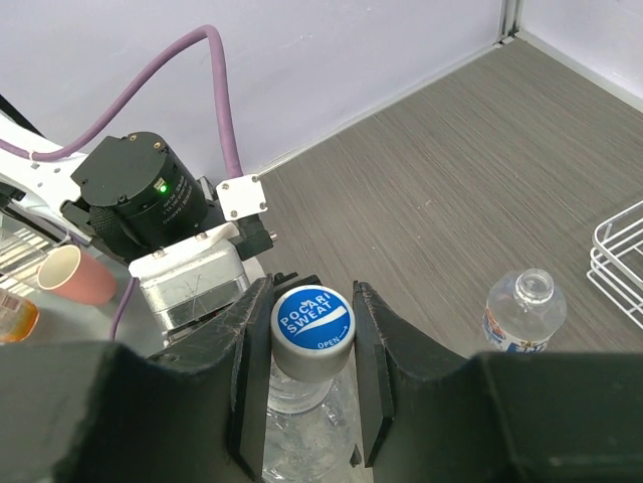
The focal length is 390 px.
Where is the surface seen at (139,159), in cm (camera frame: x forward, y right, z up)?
(22.8, -10.7, 4.8)

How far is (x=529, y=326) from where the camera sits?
367 mm

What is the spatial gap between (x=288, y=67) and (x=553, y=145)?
1.543ft

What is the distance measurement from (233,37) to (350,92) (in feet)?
0.859

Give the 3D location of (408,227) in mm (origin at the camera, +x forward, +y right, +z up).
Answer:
(629, 136, 21)

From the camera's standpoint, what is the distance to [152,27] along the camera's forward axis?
57.8cm

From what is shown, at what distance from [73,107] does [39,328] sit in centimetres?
41.1

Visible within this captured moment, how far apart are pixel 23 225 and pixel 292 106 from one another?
0.543 metres

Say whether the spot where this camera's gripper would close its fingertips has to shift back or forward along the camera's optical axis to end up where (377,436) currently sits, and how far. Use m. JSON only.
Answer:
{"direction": "back", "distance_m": 0.073}

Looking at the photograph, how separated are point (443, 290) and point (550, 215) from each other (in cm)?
19.5

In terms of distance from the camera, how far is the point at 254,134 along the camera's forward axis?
2.568 ft

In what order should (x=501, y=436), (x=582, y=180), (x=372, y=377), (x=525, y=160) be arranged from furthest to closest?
(x=525, y=160), (x=582, y=180), (x=372, y=377), (x=501, y=436)

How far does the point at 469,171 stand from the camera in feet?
2.140

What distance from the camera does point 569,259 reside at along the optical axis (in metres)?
0.536

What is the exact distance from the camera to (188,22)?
59.1 centimetres

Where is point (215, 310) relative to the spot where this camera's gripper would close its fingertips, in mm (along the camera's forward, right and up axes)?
(20, -44, -12)

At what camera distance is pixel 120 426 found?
0.035 metres

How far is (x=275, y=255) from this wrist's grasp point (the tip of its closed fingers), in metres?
0.526

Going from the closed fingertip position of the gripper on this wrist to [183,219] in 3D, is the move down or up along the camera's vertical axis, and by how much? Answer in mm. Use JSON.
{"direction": "up", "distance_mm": 31}

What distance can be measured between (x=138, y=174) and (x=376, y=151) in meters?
0.562

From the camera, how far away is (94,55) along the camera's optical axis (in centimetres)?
57.6

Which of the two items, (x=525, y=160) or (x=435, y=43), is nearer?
(x=525, y=160)

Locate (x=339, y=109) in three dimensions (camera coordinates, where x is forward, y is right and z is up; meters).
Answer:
(0.820, 0.034, 0.275)

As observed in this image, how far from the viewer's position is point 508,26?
823 mm

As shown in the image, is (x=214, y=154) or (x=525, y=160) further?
(x=214, y=154)

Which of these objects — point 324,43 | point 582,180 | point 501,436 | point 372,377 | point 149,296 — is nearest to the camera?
point 501,436

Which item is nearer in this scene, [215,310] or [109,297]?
[215,310]
